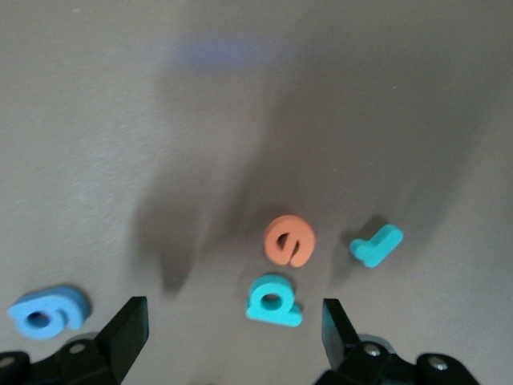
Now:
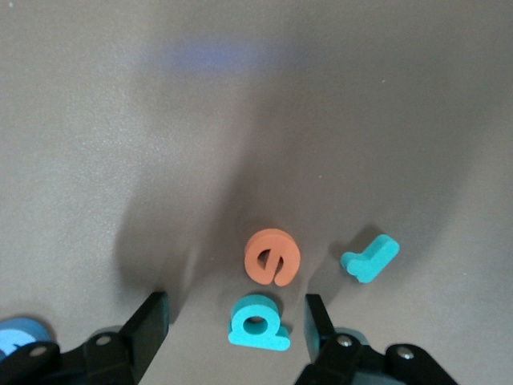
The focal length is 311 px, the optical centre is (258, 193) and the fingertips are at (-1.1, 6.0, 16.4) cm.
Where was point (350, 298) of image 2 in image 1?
[357, 281]
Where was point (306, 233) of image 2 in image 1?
[320, 221]
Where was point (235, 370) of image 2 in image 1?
[250, 344]
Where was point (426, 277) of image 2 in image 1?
[426, 265]
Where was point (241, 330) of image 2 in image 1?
[258, 307]
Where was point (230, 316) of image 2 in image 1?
[248, 293]
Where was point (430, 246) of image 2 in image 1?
[431, 237]
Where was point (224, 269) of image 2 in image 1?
[244, 250]
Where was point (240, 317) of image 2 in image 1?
[258, 294]
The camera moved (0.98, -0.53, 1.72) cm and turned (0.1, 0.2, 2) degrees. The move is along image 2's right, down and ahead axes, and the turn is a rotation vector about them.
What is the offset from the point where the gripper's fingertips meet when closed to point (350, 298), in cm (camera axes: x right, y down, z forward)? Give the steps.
Same point in image 1: (357, 281)
Lens distortion: small
Corrected for the turn = (357, 281) rotated by (-0.1, -0.2, -2) degrees = (359, 278)
Disparity in y = 278 - 298 = -20 px
Pixels from centre = 278 - 193 = 85 px
Depth = (focal length * move down - pixels from centre * move ahead) / disparity = (311 * (-0.53) - 85 * 1.72) / (-20) = (-164.83 - 146.2) / (-20) = -311.03 / (-20) = 15.6 cm
Right of the camera = (x - centre x) * depth / focal length = (350 - 258) * 15.6 / 311 = 4.6 cm
Down from the camera = (y - centre y) * depth / focal length = (298 - 193) * 15.6 / 311 = 5.3 cm
From the fingertips = (right, down, depth) - fingertips = (4.6, 5.3, 15.6) - (-1.1, 6.0, 16.4) = (5.7, -0.7, -0.8) cm
Would closing now pinch that exact spot? no
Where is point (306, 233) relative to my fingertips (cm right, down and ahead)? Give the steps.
Same point in image 1: (320, 221)
Lens distortion: small
Corrected for the turn = (320, 221) rotated by (-0.1, -0.2, -2) degrees = (320, 219)
Disparity in x = 320 - 306 = 14 px
Pixels from centre = 320 - 258 = 62 px
Depth = (focal length * move right - pixels from centre * move ahead) / disparity = (311 * 0.98 - 62 * 1.72) / 14 = (304.78 - 106.64) / 14 = 198.14 / 14 = 14.2 cm
Right of the camera = (x - centre x) * depth / focal length = (306 - 258) * 14.2 / 311 = 2.2 cm
Down from the camera = (y - centre y) * depth / focal length = (233 - 193) * 14.2 / 311 = 1.8 cm
From the fingertips = (right, down, depth) - fingertips = (2.2, 1.8, 14.2) - (-1.1, 6.0, 16.4) = (3.3, -4.2, -2.2) cm
Would closing now pinch that exact spot? no
